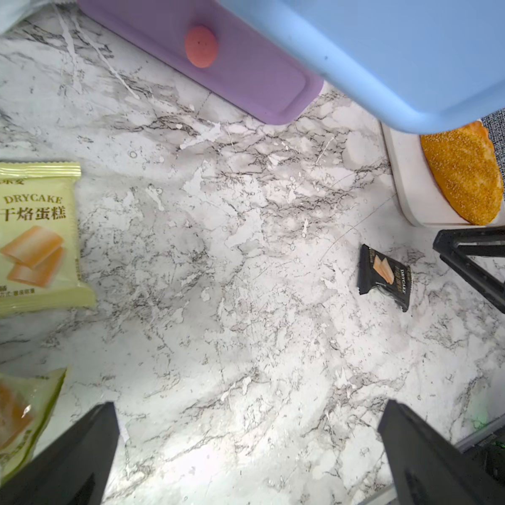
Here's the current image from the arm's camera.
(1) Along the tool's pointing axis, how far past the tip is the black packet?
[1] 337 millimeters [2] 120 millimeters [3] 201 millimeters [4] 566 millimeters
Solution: [3]
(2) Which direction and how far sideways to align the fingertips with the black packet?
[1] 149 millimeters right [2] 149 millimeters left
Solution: [1]
